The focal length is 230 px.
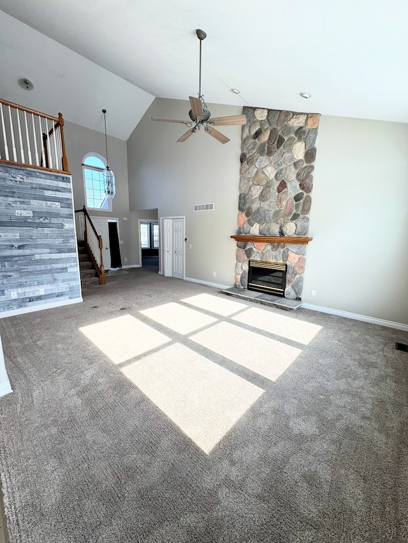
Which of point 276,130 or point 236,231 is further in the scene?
point 236,231

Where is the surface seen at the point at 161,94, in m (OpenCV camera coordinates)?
(-1.22, -5.10, 6.51)

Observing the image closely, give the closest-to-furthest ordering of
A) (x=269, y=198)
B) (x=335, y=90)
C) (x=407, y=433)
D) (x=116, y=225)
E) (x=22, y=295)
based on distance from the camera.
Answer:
(x=407, y=433) → (x=335, y=90) → (x=22, y=295) → (x=269, y=198) → (x=116, y=225)

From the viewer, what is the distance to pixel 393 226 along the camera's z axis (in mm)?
3730

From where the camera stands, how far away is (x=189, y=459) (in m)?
1.58

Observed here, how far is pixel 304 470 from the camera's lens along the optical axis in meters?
1.52

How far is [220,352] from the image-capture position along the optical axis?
2.98m

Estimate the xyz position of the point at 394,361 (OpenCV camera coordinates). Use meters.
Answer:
(2.41, 1.14, 2.87)

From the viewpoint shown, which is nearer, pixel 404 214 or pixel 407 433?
pixel 407 433

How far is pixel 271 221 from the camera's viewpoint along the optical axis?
5172mm

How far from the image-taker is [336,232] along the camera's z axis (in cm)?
432

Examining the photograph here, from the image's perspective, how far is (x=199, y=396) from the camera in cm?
218

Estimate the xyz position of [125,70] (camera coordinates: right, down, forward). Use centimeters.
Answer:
(-188, -479, 539)

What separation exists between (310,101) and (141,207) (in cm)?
647

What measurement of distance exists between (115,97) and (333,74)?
22.4 ft

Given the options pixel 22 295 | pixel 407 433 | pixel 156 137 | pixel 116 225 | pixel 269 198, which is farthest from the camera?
pixel 116 225

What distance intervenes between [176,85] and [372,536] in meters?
7.03

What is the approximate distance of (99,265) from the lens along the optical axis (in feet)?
24.2

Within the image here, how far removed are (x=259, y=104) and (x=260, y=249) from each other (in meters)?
2.99

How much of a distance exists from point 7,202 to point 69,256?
1.35 m

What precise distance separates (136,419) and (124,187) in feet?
29.2

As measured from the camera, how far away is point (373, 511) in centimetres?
130

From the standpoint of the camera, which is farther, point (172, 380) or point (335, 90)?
point (335, 90)
